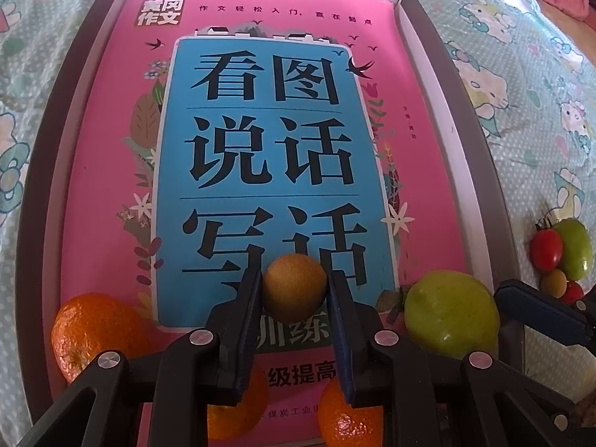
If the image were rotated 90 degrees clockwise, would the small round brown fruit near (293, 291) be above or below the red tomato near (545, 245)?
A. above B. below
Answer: A. above
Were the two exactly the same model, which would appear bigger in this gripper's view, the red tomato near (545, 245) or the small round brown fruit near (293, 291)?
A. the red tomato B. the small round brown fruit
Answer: B. the small round brown fruit
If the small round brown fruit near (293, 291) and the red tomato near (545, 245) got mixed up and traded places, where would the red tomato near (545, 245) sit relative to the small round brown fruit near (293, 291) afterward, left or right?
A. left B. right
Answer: A. left
